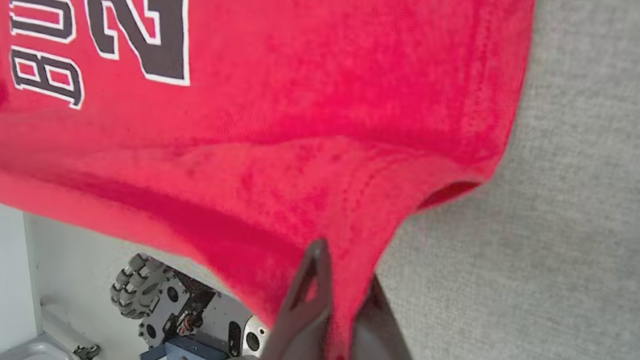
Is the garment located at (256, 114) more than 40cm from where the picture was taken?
No.
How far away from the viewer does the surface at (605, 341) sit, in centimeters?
About 12.4cm.
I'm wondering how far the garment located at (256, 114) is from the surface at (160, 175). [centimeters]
About 5.8cm.
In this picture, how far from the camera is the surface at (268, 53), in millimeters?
About 164mm.
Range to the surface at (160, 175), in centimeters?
About 19.0cm.
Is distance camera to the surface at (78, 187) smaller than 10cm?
No.
